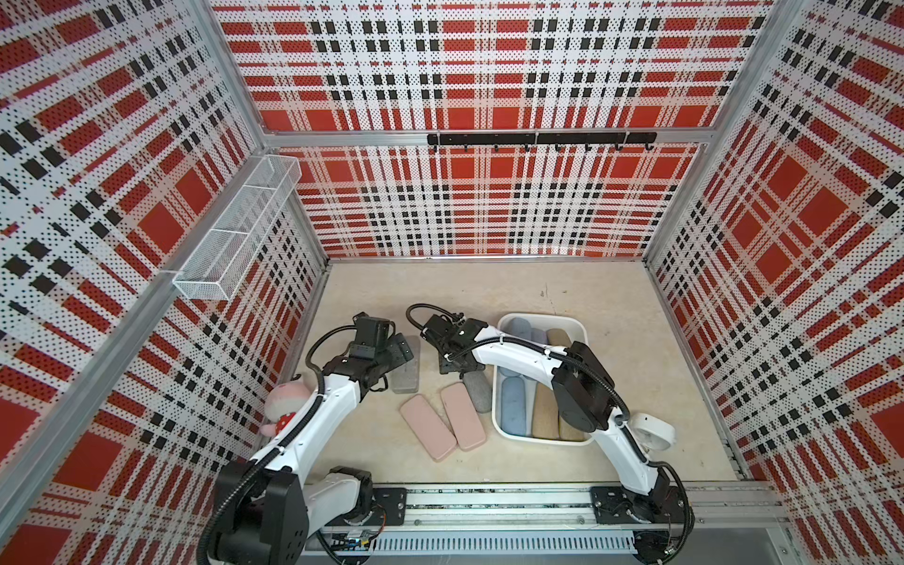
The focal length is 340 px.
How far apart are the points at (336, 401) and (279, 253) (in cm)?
67.2
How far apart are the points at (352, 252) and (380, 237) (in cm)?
13.2
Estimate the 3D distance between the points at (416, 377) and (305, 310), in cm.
50.4
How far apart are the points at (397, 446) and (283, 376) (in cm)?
42.4
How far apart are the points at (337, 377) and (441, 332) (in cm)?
23.6
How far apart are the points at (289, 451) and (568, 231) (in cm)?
105.0
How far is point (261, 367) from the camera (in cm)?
92.6
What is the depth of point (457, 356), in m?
0.668
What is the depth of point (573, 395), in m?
0.530
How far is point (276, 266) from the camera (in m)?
1.005
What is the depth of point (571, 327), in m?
0.992
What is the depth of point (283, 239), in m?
1.042
